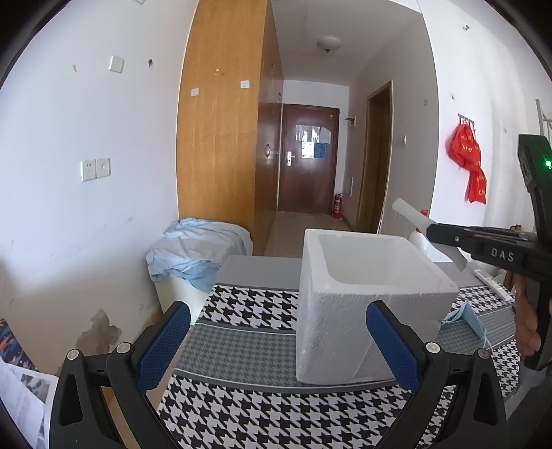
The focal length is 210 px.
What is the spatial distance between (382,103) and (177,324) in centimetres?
303.7

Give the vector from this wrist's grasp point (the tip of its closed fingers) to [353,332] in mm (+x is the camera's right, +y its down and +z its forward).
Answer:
(77, 58, 60)

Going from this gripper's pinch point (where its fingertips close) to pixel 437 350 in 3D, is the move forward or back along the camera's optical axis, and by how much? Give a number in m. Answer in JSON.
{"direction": "back", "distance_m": 0.072}

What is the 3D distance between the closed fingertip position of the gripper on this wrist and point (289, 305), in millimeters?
290

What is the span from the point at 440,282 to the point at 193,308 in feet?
4.042

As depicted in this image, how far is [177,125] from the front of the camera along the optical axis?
1226mm

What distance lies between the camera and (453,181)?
1.126 metres

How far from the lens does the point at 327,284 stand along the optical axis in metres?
0.186

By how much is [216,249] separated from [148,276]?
0.480 m

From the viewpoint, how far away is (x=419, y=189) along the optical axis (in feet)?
4.499

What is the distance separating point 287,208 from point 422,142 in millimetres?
2890

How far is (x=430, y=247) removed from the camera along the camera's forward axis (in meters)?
1.328

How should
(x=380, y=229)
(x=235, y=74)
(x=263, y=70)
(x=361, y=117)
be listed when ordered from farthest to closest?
(x=361, y=117)
(x=380, y=229)
(x=263, y=70)
(x=235, y=74)

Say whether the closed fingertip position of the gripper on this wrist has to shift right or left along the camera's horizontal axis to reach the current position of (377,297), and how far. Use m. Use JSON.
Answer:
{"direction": "right", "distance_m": 0.091}

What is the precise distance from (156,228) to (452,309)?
146.3cm

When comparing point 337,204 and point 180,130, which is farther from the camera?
point 337,204

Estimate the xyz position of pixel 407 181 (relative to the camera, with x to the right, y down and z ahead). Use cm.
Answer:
(113.2, -51.4, 154.8)

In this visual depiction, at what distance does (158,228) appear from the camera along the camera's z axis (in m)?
1.218

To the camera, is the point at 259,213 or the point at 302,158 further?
the point at 302,158

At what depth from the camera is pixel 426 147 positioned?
3.961 feet

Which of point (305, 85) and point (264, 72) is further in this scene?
point (305, 85)

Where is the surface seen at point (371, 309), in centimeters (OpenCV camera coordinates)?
(5.0, 3.6, 10.0)

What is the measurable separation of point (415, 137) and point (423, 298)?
1.789m

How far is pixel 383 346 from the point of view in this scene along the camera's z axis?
0.268 feet

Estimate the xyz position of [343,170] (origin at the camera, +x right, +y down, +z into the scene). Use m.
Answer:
(1.210, -1.298, 3.638)

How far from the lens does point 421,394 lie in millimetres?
42

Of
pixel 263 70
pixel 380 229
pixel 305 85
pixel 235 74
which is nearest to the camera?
pixel 235 74
